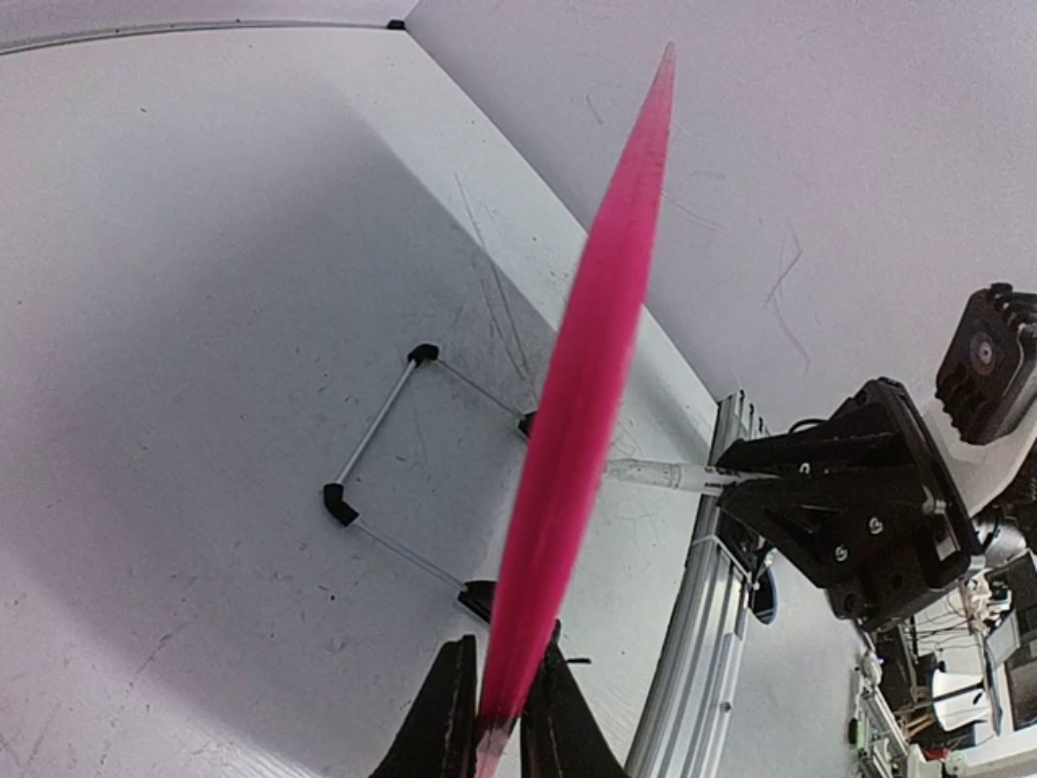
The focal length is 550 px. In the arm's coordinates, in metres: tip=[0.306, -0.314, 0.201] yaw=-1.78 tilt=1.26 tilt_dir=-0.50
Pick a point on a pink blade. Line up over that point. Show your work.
Pink blade: at (592, 357)
Going straight down, the gripper lands at: (233, 696)
Gap right in the image ≈ -0.044 m, after correcting for the viewing angle (in raw pixels, the point is right of the landing spot)
Gap up in the image ≈ 0.006 m
Image right, in the arm's axes = (cos(yaw), sin(yaw)) = (cos(-1.78), sin(-1.78)) = (-0.208, -0.978)
Image up, in the arm's axes = (-sin(yaw), cos(yaw)) = (0.978, -0.208)
Move = gap right · image right + gap up · image up = -0.044 · (-0.208, -0.978) + 0.006 · (0.978, -0.208) = (0.015, 0.042) m
New position = tip + move = (0.306, -0.314) + (0.015, 0.042) = (0.321, -0.272) m
Length of the move = √(0.015² + 0.042²) = 0.045 m
Lined up to begin with (within 0.02 m)? 0.045 ≥ 0.02, so no
